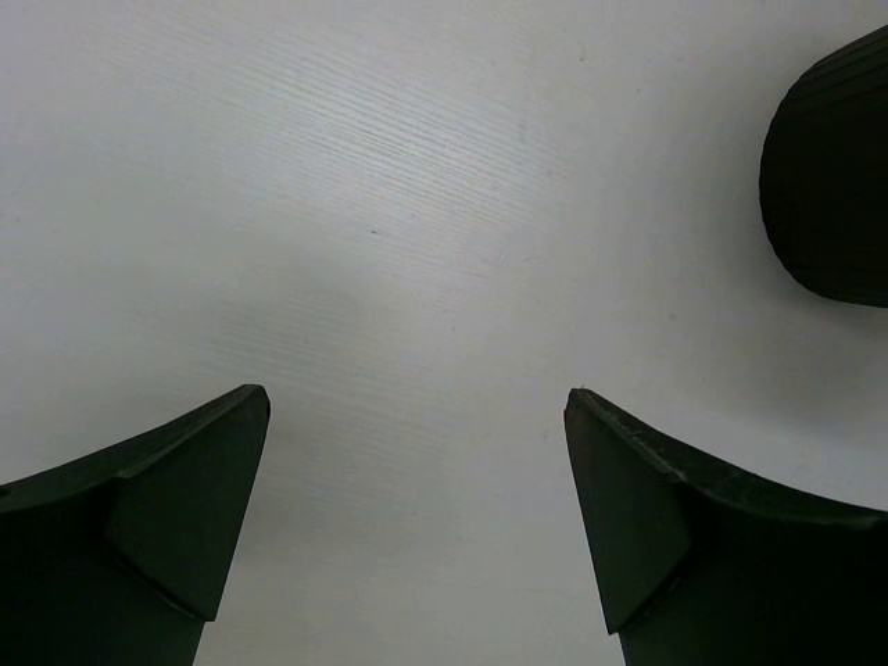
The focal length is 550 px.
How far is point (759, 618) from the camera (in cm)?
6.3
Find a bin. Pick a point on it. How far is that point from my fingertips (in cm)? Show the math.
Where the fingertips would meet: at (413, 399), depth ≈ 14.9 cm
Bin: at (833, 181), depth ≈ 33.2 cm
Ahead = object depth - fingertip depth = 33.2 - 14.9 = 18.3 cm
Right of the fingertips ≈ 25.2 cm
Down from the fingertips ≈ -11.4 cm
Total distance = sqrt(ahead^2 + right^2 + down^2) = sqrt(18.3^2 + 25.2^2 + (-11.4)^2) = 33.2 cm
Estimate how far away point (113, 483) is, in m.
0.08
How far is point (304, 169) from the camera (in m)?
0.31
